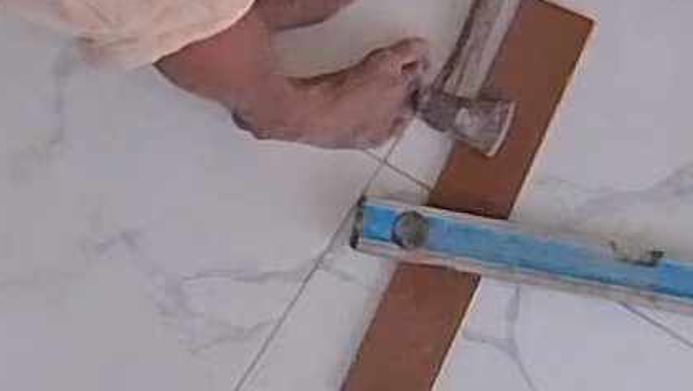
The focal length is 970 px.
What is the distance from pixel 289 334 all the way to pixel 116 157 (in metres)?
0.275

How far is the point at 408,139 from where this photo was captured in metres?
1.075

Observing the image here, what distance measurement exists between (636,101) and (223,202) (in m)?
0.468

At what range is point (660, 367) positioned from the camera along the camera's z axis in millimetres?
990

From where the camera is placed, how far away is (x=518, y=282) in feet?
3.347

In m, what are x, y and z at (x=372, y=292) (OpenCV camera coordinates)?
(0.029, 0.105, 1.047)

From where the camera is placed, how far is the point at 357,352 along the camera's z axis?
3.401 feet

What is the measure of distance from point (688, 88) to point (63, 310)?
0.722 metres

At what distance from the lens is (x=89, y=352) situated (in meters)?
1.061

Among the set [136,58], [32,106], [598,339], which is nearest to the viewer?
[136,58]

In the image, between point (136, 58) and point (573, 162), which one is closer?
point (136, 58)

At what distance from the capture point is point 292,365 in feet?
3.403

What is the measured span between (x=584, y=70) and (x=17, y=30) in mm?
639

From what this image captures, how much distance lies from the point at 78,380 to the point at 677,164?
67.6 cm

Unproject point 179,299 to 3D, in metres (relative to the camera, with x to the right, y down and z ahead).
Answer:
(-0.175, 0.111, 1.063)

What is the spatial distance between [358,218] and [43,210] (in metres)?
0.346

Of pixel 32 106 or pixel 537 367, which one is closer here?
pixel 537 367

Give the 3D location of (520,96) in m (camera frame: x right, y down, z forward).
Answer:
(0.195, -0.111, 1.074)

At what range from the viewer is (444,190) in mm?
1056

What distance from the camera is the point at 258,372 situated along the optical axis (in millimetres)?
1039

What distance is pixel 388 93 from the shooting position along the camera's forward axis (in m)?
1.046

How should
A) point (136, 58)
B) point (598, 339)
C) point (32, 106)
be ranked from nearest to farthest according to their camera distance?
point (136, 58)
point (598, 339)
point (32, 106)
